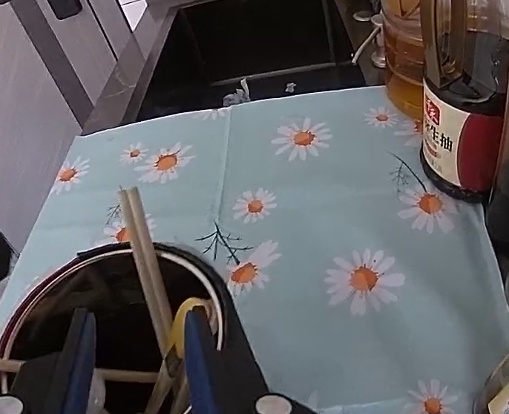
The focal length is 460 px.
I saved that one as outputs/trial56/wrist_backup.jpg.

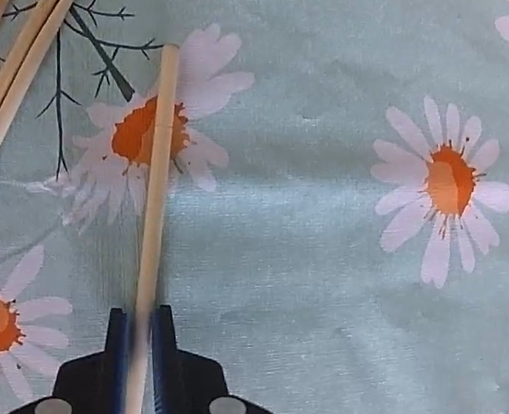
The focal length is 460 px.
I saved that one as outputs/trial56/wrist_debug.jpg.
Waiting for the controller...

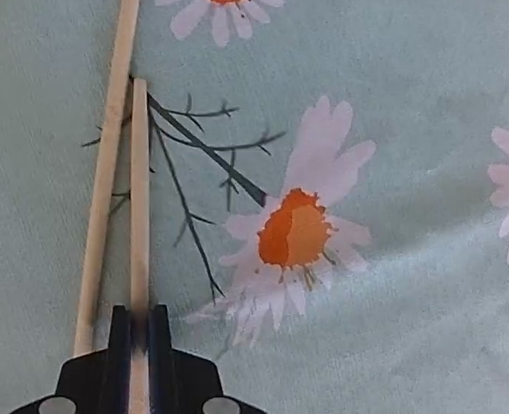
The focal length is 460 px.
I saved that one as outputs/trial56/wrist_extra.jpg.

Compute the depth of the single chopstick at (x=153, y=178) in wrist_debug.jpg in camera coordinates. 12.7 cm
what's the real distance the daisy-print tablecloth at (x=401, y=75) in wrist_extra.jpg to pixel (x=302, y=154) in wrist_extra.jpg 4.2 cm
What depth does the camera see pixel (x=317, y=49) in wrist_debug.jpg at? 13.9 cm
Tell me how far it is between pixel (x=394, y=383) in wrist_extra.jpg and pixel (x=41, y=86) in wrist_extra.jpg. 14.4 cm
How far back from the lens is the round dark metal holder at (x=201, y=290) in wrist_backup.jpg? 18.5 cm
